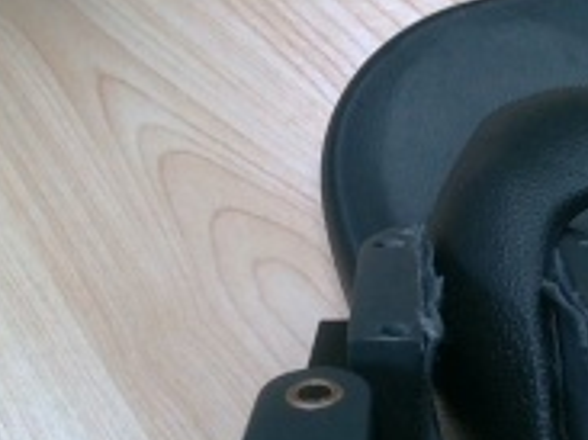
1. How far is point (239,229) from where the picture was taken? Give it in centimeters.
It's 19.3 cm away.
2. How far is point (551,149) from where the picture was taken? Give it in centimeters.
It's 9.8 cm away.
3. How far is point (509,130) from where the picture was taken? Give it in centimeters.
It's 10.6 cm away.
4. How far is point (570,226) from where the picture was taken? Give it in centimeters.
It's 10.1 cm away.
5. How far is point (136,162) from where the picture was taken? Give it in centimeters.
It's 22.0 cm away.
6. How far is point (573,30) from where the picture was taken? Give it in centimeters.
It's 15.6 cm away.
